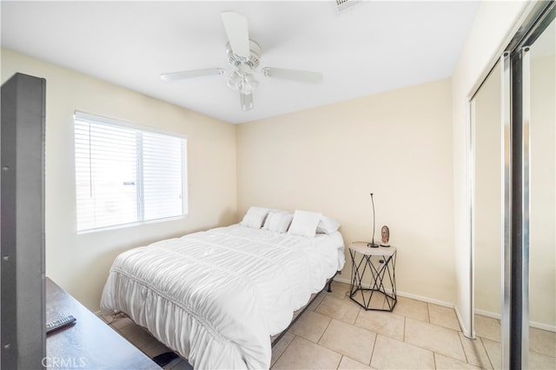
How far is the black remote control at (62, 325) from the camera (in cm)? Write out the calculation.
Opposite edges: (46, 330), (76, 318)
Physical span across the line of sight ≈ 15.0 cm
Apparent span = √((76 - 46)² + (330 - 318)²) = 32 px
Focal length ≈ 210 px
Depth = focal length · physical span / apparent span = 210 · 15.0 / 32 = 98.4 cm
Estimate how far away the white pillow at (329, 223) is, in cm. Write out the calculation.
Opposite edges: (317, 226), (340, 226)
Physical span across the line of sight ≈ 29.2 cm
Apparent span = 340 - 317 = 23 px
Depth = focal length · physical span / apparent span = 210 · 29.2 / 23 = 266.6 cm
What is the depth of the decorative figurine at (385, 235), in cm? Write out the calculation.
Opposite edges: (385, 225), (385, 246)
Physical span across the line of sight ≈ 25.7 cm
Apparent span = 246 - 225 = 21 px
Depth = focal length · physical span / apparent span = 210 · 25.7 / 21 = 257.0 cm
